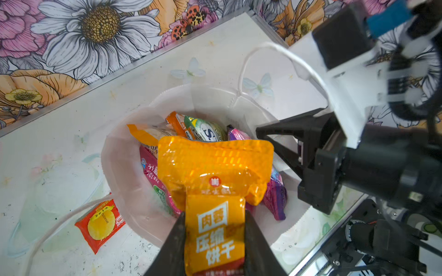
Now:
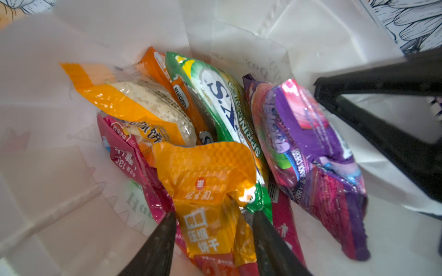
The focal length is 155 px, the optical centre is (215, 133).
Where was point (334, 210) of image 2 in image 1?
[270, 196]
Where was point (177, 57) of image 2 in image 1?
[189, 118]
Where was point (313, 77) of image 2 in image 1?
[255, 127]
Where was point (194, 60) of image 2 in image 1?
[197, 118]
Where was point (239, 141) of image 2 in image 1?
hidden
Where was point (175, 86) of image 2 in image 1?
[186, 131]
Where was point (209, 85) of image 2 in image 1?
[204, 130]
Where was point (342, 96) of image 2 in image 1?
[267, 135]
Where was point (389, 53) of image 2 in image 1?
[275, 119]
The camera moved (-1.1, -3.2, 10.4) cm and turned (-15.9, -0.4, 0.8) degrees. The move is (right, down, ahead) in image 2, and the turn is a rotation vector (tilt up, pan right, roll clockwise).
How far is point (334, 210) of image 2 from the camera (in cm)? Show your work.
Match in image 1: (270, 196)
Lens distortion: small
With the camera's turn undone = (270, 196) rotated by (15.9, 0.4, -0.8) degrees = (268, 149)
Shift in x = 268 − 334 = -66 px
Pixels from centre = 268 − 215 = 53 px
Depth = (focal length × move right − pixels from centre × move ahead) / shift = (155 × (-1.1) − 53 × 10.4) / (-66) = (-170.5 − 551.2) / (-66) = -721.7 / (-66) = 10.9 cm
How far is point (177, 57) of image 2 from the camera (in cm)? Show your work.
Match in image 1: (189, 118)
Lens distortion: small, but non-square pixels can throw off triangulation
Depth by eye ≈ 10.6 cm
